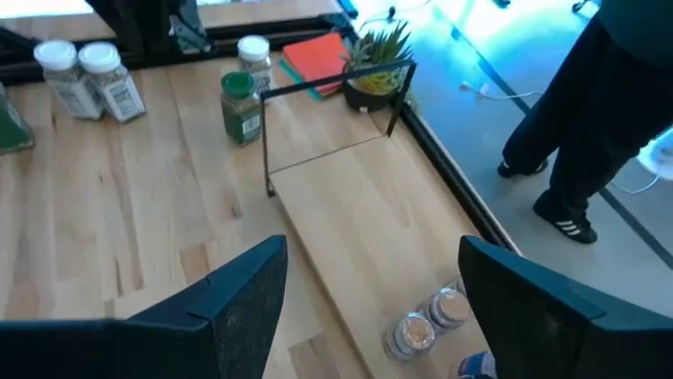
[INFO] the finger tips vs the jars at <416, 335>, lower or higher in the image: higher
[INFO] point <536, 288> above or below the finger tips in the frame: below
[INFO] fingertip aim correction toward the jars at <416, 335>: right by 6 cm; down by 18 cm
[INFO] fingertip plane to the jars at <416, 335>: 15 cm
